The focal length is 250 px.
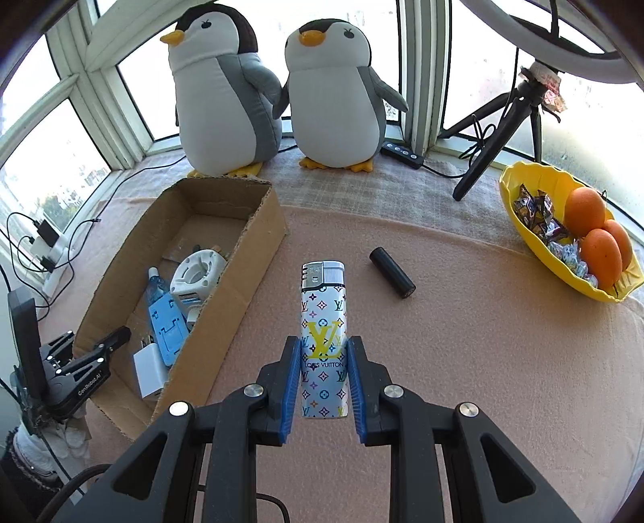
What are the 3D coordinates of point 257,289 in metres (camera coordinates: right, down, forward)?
(-0.066, 0.010, 0.241)

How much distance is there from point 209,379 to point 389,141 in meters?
0.40

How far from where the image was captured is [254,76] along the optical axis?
0.778ft

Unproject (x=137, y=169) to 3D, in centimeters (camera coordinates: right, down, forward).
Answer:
(-49.7, -29.4, 47.7)

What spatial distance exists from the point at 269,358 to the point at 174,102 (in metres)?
0.59

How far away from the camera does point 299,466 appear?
6.11 inches

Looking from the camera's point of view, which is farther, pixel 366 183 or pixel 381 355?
pixel 366 183

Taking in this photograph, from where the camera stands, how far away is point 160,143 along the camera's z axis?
1.599ft

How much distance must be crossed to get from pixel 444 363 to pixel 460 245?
0.13m

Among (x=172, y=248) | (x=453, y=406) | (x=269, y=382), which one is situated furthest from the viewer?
(x=172, y=248)

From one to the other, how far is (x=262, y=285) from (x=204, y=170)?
24.8cm

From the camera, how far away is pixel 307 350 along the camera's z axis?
11.2 centimetres

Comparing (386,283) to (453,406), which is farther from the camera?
(386,283)

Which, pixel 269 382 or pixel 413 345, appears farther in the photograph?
pixel 413 345

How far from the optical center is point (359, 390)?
7.9 cm

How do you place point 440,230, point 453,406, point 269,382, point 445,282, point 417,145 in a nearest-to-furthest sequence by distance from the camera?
point 269,382 → point 453,406 → point 445,282 → point 440,230 → point 417,145

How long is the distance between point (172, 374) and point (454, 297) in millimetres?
242

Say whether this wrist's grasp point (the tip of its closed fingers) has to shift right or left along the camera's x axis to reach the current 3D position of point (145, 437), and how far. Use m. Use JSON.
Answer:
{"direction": "left", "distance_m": 0.053}

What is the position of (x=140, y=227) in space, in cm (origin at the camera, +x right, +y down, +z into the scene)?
(-22.3, -6.3, 23.9)

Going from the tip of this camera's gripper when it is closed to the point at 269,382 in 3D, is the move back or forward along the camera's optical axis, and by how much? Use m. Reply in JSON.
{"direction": "back", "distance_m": 0.045}

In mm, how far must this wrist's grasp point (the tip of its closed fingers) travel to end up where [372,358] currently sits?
81

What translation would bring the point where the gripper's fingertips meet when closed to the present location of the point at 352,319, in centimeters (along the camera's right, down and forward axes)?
(2.4, -0.2, 8.4)

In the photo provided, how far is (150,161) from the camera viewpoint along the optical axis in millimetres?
479

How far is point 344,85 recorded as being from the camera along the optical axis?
0.21 m

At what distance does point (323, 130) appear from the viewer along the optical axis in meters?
0.27

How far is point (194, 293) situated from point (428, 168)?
328 millimetres

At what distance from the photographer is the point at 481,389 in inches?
6.47
